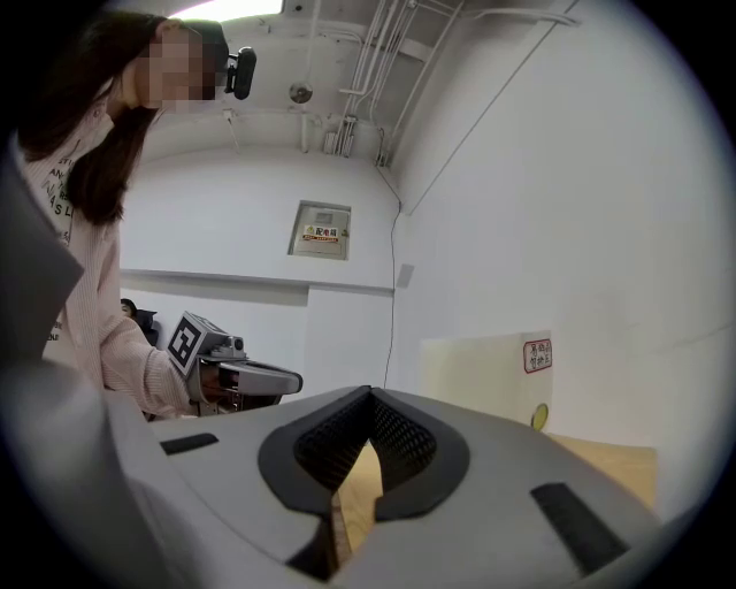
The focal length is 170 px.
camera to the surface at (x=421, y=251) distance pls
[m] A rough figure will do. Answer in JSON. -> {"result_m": 1.3}
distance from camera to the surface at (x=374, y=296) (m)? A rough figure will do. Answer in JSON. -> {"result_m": 1.4}
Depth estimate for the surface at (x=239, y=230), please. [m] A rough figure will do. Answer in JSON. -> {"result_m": 1.3}
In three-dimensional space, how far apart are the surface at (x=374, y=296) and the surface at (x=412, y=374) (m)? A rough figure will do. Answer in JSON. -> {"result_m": 0.7}
